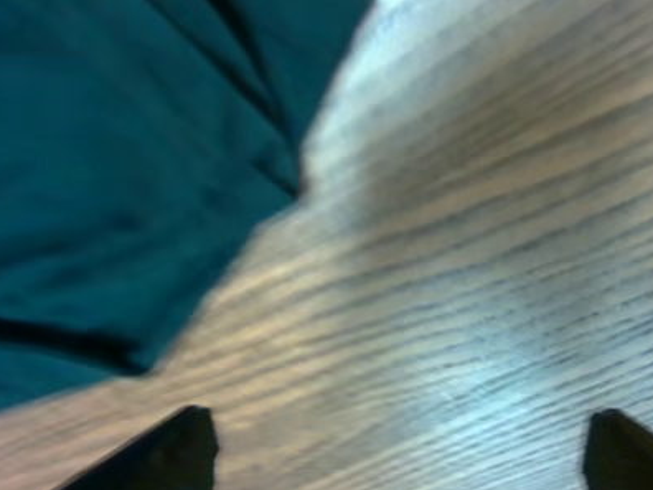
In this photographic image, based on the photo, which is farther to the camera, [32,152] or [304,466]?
[304,466]

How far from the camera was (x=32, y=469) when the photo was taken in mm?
260

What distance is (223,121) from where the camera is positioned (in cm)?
17.4

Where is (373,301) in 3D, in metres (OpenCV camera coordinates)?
(0.017, 0.020, 0.186)

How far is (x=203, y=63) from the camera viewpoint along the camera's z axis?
16.9 centimetres

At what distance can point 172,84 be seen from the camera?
0.571 ft

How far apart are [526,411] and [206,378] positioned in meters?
0.122

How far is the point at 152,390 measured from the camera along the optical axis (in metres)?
0.225

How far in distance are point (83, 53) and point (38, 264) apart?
8.0cm

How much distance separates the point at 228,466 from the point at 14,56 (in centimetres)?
17.0

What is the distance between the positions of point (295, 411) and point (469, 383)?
0.225 ft

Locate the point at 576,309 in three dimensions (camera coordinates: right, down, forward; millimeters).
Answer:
(83, 22, 169)

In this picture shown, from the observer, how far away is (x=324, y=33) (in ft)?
0.516

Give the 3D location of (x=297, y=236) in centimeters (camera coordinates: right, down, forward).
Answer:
(-0.9, -0.3, 18.4)

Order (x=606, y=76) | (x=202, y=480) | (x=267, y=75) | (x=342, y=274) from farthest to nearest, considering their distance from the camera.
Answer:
(x=342, y=274)
(x=267, y=75)
(x=606, y=76)
(x=202, y=480)

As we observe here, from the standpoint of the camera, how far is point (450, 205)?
0.547ft

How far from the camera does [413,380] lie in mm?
194

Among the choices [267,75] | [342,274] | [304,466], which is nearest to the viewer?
[267,75]

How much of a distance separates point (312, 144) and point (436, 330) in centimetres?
7.6

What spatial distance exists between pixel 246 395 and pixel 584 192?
0.478 ft

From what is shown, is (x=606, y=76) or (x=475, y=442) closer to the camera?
(x=606, y=76)

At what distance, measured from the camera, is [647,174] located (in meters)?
0.148

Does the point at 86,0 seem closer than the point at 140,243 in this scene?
Yes
